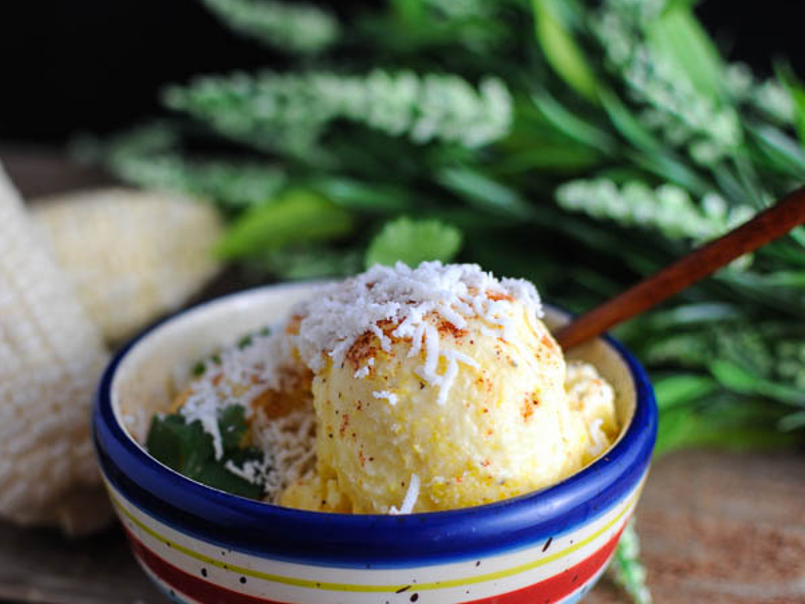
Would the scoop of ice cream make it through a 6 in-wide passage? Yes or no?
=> yes
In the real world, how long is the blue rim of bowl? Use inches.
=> 4.1 in
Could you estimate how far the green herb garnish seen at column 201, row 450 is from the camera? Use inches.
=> 12.3 in
